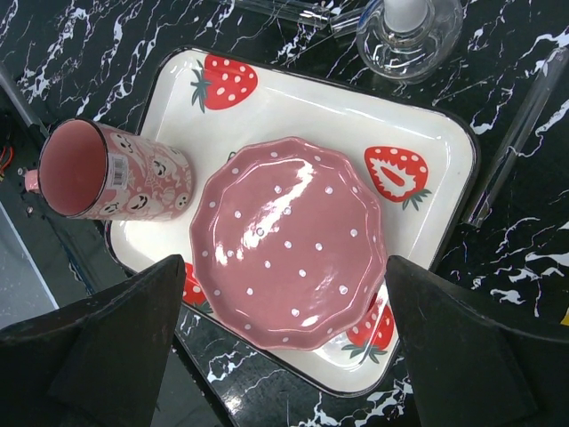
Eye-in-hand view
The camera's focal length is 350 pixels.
- Give me the position of the pink cup, taking the gripper's closed fingertip point as the reference, in cm along the camera axes (x right, y down, z forward).
= (-15.1, -5.7, 13.3)
